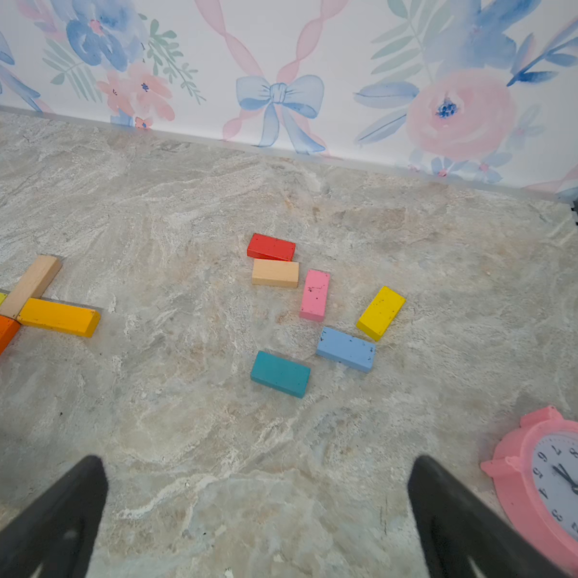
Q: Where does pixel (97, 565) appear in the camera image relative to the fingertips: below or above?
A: below
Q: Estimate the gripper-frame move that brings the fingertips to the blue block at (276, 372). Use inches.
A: right by 0.6, then down by 5.6, then forward by 8.4
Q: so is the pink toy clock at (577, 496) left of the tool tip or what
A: no
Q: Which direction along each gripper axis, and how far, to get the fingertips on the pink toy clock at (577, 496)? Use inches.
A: right by 10.8, then down by 7.4, then forward by 4.6
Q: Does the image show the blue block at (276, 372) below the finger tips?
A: no
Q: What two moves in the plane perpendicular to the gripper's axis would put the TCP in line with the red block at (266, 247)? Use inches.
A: right by 0.2, then down by 2.4
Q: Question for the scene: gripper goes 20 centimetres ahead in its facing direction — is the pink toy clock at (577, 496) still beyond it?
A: no
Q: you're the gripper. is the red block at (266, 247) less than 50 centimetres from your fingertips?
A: yes
